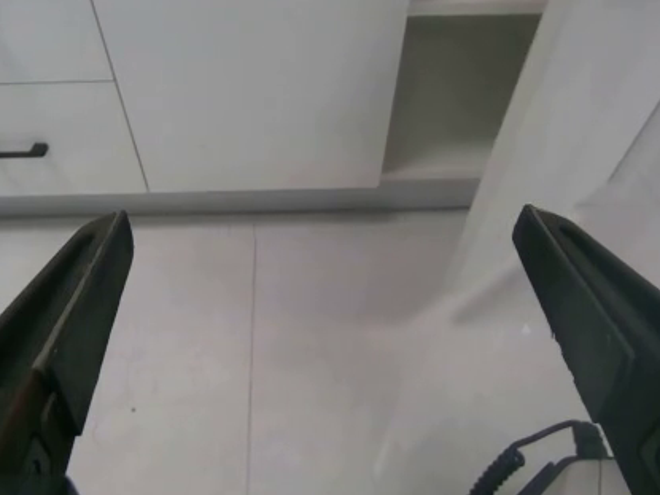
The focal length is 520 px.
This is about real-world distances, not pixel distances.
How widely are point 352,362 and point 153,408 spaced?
29.8 cm

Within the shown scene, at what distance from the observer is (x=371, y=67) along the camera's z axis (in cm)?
71.8

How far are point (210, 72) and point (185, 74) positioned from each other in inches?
1.36

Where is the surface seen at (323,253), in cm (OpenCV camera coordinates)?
(-1.5, 1.2, 92.2)

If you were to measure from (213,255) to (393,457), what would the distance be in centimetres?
44.1

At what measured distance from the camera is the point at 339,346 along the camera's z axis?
0.808 meters

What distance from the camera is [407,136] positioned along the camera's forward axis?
953mm

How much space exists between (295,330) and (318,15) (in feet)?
1.497

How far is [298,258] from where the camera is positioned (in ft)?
2.985

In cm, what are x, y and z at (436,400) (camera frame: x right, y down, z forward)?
(15.1, 22.2, 76.4)

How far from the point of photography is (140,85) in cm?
69.4

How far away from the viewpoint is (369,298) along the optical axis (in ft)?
2.859

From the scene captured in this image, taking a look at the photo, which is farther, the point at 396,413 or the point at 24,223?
the point at 24,223

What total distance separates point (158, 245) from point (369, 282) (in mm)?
377

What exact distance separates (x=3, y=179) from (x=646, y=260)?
102.0 cm

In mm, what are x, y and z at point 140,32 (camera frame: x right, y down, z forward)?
(-240, -272, 638)

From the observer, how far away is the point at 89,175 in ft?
2.639

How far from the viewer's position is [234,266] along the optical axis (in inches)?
34.99

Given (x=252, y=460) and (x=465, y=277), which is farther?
(x=465, y=277)

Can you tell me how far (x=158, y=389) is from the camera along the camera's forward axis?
2.410ft

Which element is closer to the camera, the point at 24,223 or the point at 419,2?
the point at 419,2
